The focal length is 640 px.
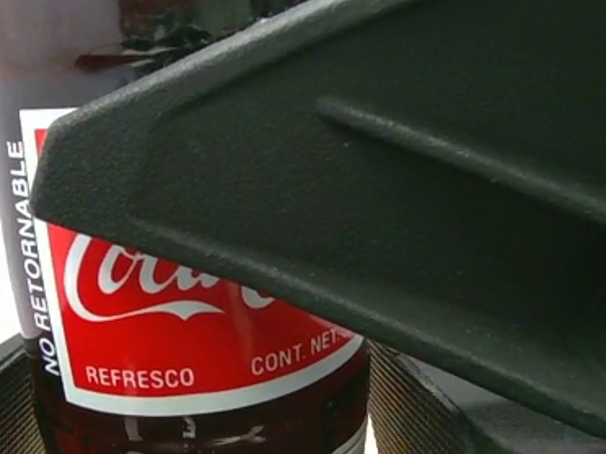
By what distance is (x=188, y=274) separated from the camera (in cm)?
9.1

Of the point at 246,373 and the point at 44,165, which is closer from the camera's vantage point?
the point at 44,165

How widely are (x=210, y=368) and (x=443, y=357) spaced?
35 millimetres

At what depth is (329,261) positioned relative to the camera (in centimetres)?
8.2

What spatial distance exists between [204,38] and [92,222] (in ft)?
0.097

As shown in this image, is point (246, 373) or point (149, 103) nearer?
point (149, 103)

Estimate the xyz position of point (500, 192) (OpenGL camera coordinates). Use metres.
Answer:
(0.023, 0.004, -0.079)

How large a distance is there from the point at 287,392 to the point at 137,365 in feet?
0.079

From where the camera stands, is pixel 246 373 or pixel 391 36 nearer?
pixel 391 36

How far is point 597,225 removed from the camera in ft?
0.250

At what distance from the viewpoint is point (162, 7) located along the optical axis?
0.278ft

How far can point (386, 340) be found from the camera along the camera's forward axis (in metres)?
0.082

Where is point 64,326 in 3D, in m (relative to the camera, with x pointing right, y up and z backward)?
(-0.037, -0.016, -0.096)

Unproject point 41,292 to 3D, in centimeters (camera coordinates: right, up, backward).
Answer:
(-4.1, -1.0, -9.6)

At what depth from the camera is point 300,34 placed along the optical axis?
0.234 feet

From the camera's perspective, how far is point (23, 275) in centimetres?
9.8

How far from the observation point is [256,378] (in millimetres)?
98

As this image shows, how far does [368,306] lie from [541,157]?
0.027m

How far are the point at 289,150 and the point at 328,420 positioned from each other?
5.2cm

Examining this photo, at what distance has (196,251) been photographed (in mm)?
79
